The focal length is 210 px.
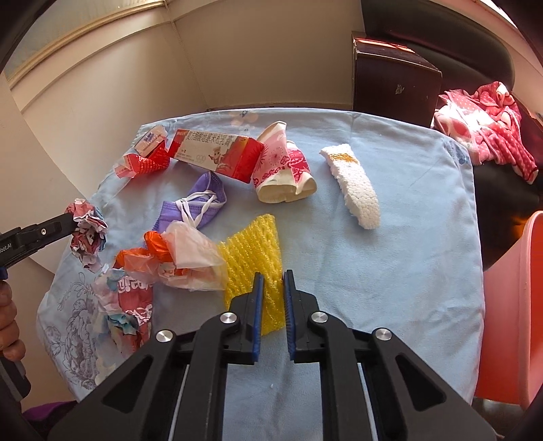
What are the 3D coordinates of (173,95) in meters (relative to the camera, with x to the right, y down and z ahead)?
(-0.566, -0.742, 0.941)

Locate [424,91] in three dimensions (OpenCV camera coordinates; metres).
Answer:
(0.300, -0.261, 0.266)

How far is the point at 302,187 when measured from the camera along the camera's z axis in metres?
0.163

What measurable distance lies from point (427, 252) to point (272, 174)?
0.464ft

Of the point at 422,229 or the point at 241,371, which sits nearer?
the point at 241,371

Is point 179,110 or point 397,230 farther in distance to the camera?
point 179,110

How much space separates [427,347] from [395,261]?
72 mm

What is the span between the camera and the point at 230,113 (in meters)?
0.272

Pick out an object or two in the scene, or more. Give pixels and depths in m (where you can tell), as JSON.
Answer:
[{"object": "wad", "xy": [86, 233]}, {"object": "orange-and-clear plastic bag", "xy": [176, 254]}, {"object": "pale blue cloth", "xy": [407, 237], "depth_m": 0.145}, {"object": "yellow foam fruit net", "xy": [253, 247]}]

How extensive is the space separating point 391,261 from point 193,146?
0.736 ft

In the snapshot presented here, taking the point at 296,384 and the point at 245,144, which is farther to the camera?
the point at 245,144

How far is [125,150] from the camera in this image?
0.772 m

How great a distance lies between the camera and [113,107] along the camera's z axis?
0.624 meters

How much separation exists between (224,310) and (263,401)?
74 millimetres

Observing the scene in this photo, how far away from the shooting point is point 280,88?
1041mm

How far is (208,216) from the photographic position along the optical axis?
0.606 feet

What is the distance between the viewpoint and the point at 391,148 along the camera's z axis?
0.652 feet

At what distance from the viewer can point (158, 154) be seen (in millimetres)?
231
